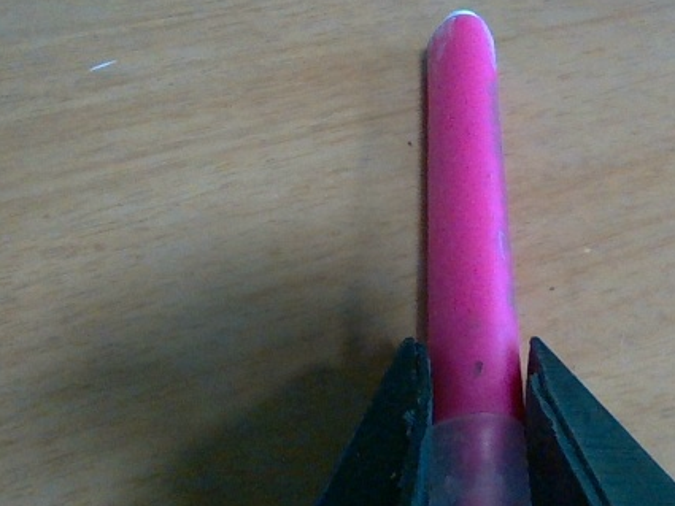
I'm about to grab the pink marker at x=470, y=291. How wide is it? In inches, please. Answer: 0.6 inches
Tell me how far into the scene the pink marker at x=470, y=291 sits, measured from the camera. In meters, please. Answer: 0.104 meters
